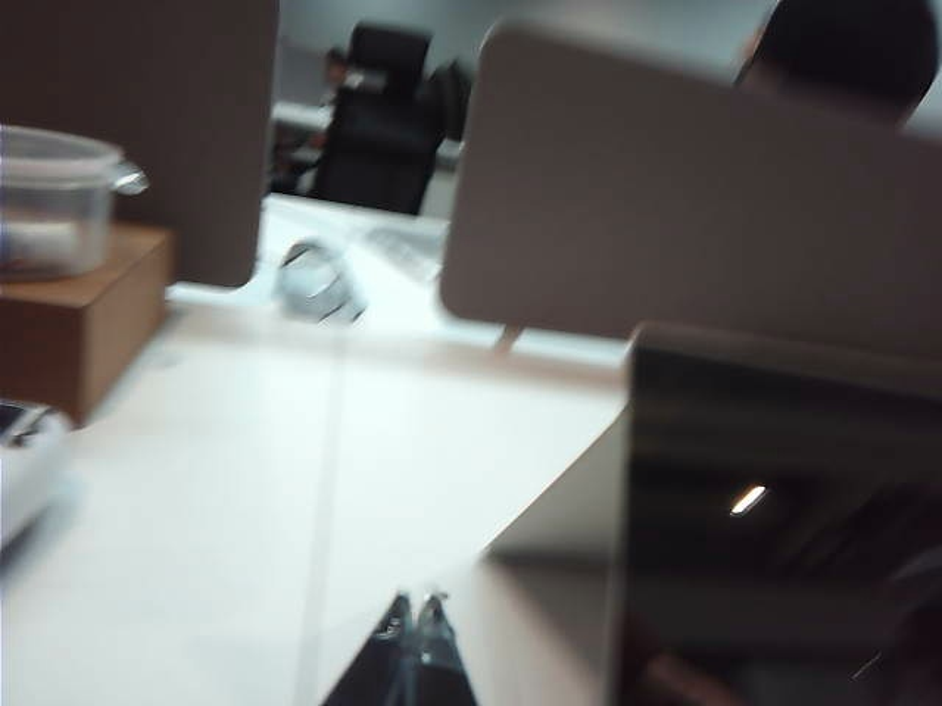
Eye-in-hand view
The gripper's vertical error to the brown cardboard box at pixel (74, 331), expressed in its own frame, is 0.12 m down.
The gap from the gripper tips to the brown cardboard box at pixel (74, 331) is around 0.44 m.
